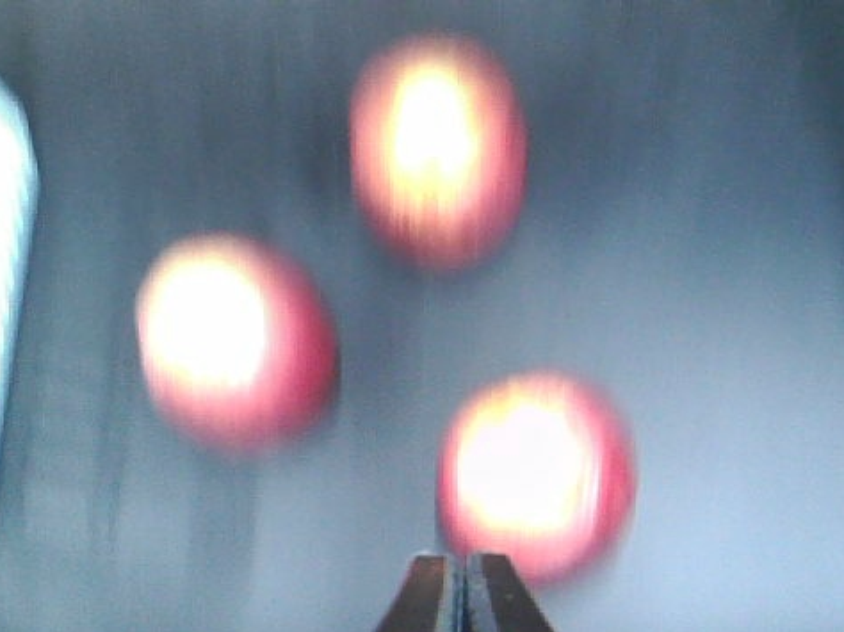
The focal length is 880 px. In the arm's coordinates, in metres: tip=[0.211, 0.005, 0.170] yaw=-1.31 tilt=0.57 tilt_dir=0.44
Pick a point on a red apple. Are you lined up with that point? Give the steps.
Red apple: pixel (437, 123)
Where the gripper would land: (529, 588)
Error right in the picture ≈ -0.037 m
Error up in the picture ≈ 0.189 m
Picture right, in the arm's axes = (cos(yaw), sin(yaw)) = (cos(-1.31), sin(-1.31)) = (0.258, -0.966)
Picture up, in the arm's axes = (-sin(yaw), cos(yaw)) = (0.966, 0.258)
Move = error right * picture right + error up * picture up = -0.037 * (0.258, -0.966) + 0.189 * (0.966, 0.258) = (0.173, 0.085) m
New position = tip + move = (0.211, 0.005) + (0.173, 0.085) = (0.384, 0.090) m
Length of the move = sqrt(0.173^2 + 0.085^2) = 0.193 m
Lined up (within 0.02 m)? 0.193 >= 0.02, so no
